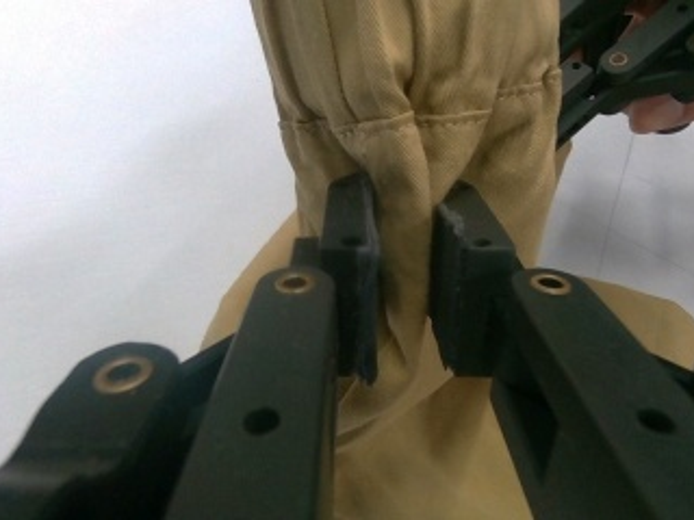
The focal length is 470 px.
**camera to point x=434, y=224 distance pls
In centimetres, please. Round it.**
Point x=434, y=224 sits about 10 centimetres away.

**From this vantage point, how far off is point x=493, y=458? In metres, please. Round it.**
Approximately 0.18 metres.

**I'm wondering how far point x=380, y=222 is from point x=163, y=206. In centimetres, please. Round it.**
Looks like 16 centimetres.

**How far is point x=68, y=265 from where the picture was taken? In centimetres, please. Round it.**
Looks like 20 centimetres.

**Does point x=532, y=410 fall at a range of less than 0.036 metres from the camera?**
No

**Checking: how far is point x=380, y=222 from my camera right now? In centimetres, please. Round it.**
Depth: 10 centimetres.

